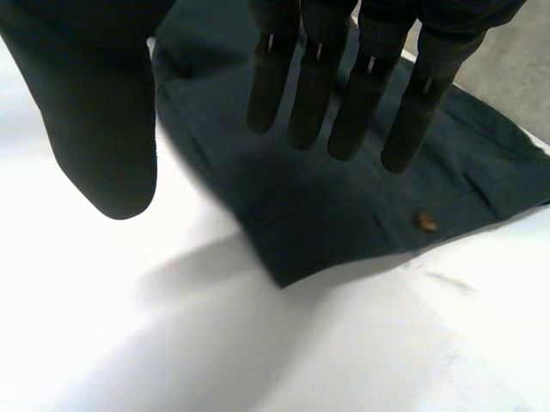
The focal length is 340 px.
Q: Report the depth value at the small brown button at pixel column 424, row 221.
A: Around 0.267m.
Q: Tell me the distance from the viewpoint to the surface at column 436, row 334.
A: It's 0.203m away.
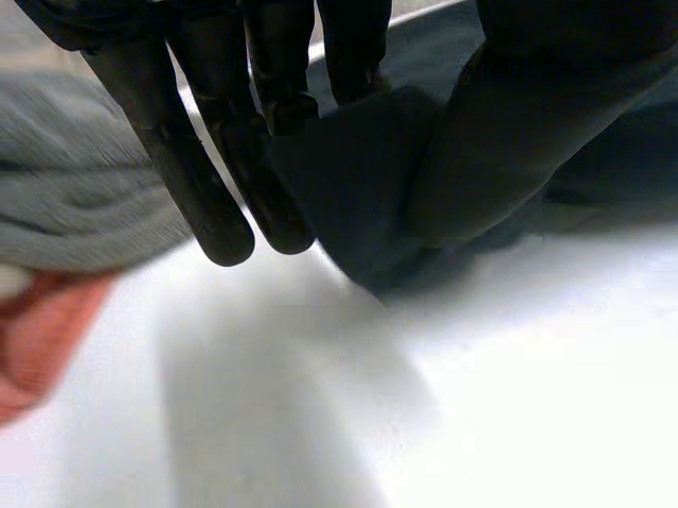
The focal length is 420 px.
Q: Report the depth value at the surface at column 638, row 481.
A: Around 0.134m.
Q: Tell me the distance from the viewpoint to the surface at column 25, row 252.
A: It's 0.225m away.
